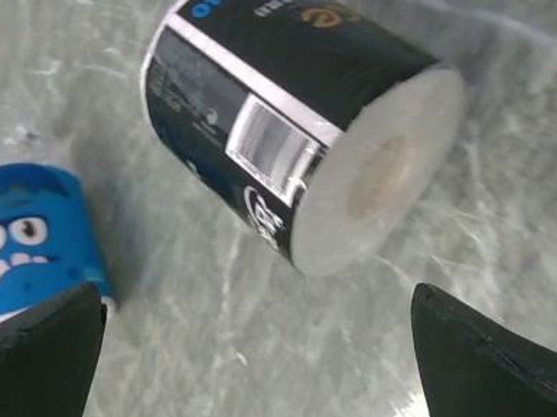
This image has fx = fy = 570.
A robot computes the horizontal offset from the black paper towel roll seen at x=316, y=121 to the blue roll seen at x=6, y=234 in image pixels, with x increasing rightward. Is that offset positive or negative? negative
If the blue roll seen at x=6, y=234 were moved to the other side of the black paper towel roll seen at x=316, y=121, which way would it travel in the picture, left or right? right
